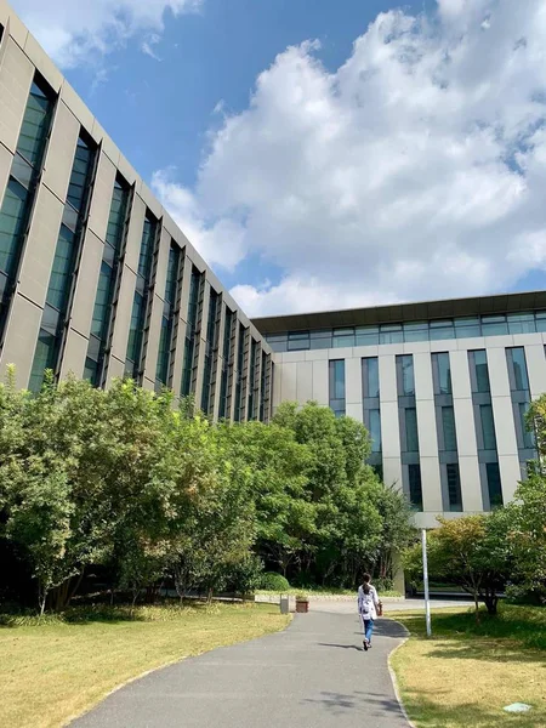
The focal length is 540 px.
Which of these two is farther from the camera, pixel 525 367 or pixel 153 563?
pixel 525 367

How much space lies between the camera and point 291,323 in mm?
44156

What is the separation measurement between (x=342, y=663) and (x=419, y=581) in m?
19.9

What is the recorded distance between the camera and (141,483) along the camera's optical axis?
15273 mm

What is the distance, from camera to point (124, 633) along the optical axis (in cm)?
1300

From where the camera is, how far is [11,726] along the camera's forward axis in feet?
18.7

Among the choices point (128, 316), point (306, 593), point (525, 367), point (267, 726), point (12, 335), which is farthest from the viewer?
point (525, 367)

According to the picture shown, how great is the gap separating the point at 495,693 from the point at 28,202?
1814cm

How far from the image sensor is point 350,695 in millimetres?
7633

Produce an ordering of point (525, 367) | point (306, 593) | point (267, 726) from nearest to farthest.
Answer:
point (267, 726)
point (306, 593)
point (525, 367)

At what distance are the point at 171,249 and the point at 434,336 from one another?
2252 cm

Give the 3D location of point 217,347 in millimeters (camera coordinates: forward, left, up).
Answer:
(32656, 3316, 984)

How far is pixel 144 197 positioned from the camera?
2509cm

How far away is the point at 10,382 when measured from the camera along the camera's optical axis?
1452 centimetres

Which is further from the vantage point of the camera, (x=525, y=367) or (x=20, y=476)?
(x=525, y=367)

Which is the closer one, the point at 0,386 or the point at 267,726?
the point at 267,726

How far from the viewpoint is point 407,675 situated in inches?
361

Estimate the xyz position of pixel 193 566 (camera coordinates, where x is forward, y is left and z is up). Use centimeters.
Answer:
(1991, 291, -740)

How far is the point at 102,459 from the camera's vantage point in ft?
48.2

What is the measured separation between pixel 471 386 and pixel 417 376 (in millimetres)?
3715

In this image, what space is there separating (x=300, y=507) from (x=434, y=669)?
16.8 m

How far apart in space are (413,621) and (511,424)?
20.8 m

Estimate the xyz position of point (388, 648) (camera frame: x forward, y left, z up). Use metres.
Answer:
(12.68, -2.70, -6.64)
